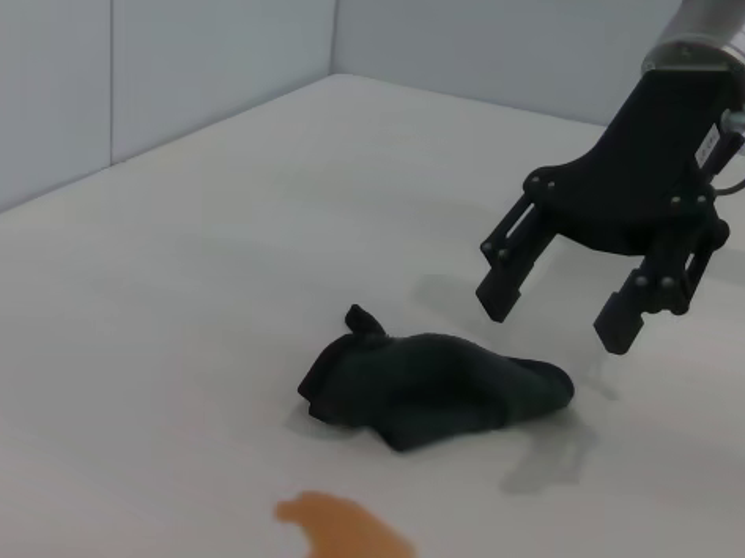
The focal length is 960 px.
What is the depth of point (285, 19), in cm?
96.2
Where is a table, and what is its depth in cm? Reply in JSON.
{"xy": [63, 420], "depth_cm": 46.9}
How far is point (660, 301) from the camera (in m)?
0.43
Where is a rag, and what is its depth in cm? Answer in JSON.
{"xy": [433, 391], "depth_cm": 47.6}
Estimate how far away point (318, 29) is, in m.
1.03
